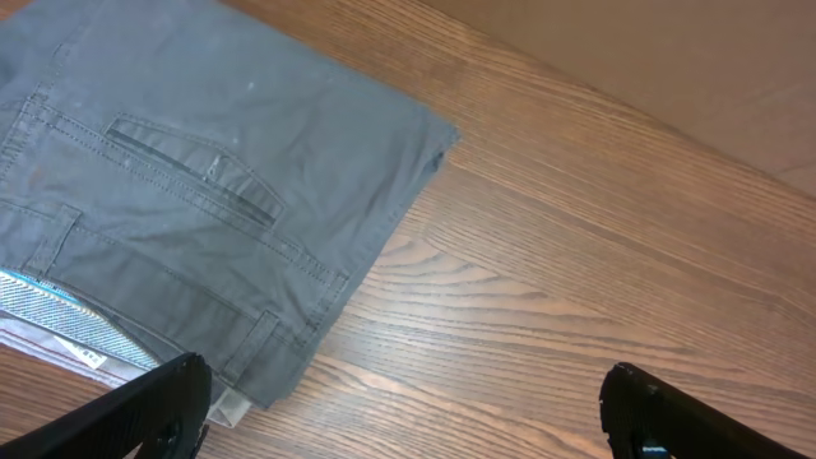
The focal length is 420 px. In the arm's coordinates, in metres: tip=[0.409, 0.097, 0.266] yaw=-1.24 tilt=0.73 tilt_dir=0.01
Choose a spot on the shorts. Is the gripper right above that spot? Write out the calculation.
Shorts: pixel (191, 179)
Going straight down, the gripper lands at: (321, 339)
Gap right in the picture ≈ -0.101 m
Gap up in the picture ≈ 0.111 m
Picture right, in the arm's axes = (cos(yaw), sin(yaw)) = (cos(-1.24), sin(-1.24)) = (0.325, -0.946)
Picture up, in the arm's axes = (-sin(yaw), cos(yaw)) = (0.946, 0.325)
Move = gap right · picture right + gap up · picture up = -0.101 · (0.325, -0.946) + 0.111 · (0.946, 0.325) = (0.072, 0.132) m
New position = tip + move = (0.409, 0.097) + (0.072, 0.132) = (0.481, 0.229) m
Distance to move = √(0.072² + 0.132²) = 0.150 m
Lined up (within 0.02 m)? 0.150 ≥ 0.02, so no
